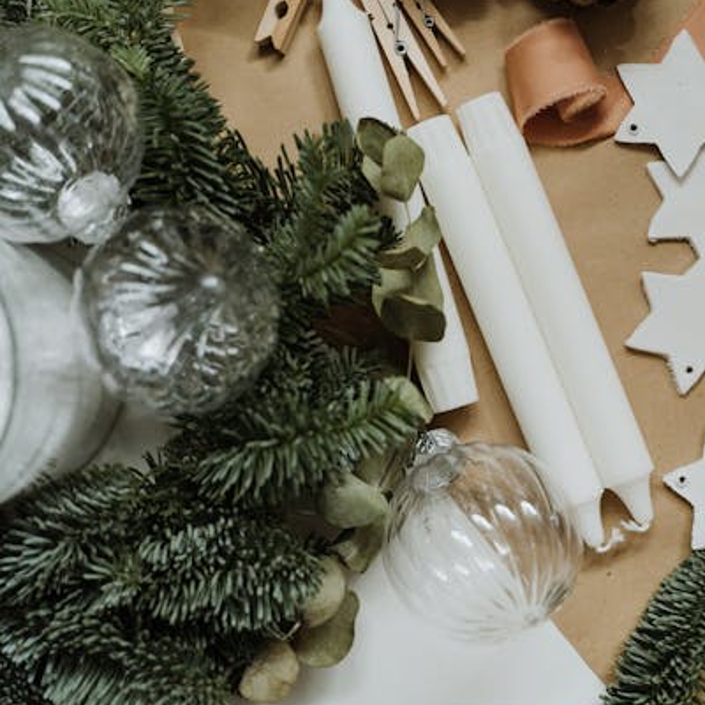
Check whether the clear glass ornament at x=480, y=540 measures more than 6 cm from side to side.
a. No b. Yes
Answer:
b. Yes
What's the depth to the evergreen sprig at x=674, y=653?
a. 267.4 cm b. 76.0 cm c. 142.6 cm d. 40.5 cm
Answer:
b. 76.0 cm
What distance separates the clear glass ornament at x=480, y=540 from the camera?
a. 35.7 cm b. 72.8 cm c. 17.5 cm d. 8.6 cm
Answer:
b. 72.8 cm
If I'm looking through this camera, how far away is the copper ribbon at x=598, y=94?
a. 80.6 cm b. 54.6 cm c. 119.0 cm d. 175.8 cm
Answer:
a. 80.6 cm
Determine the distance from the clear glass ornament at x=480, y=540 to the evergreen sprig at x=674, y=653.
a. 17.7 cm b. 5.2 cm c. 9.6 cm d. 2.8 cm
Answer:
c. 9.6 cm
